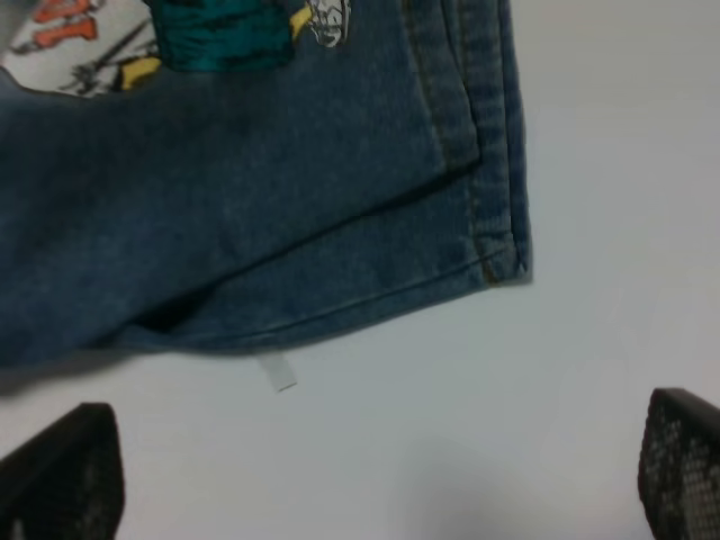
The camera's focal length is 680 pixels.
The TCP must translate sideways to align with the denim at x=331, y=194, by 0.01 metres left.
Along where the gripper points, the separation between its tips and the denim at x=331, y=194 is 0.18 metres.
